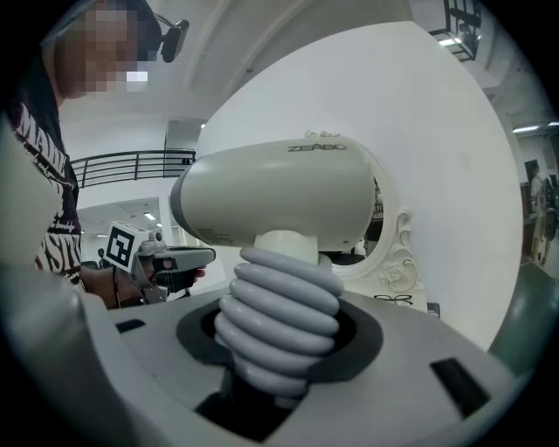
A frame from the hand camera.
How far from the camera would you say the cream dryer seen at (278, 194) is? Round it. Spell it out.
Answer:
eight centimetres
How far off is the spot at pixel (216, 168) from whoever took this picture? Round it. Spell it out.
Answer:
nine centimetres
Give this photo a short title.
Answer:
Hair dryer before an ornate mirror
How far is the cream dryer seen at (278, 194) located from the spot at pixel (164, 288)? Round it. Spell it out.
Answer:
twenty-six centimetres
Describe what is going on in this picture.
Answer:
A pale hair dryer with a coiled grey cord or holder beneath it fills the middle of a fisheye view, in front of an ornate white mirror and a large curved white panel. On the left, a person with a blurred face is near a handheld device with a black-and-white marker. The setting is a large indoor space with a railed upper level.
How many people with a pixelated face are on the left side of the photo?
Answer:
There is one person with a pixelated face.
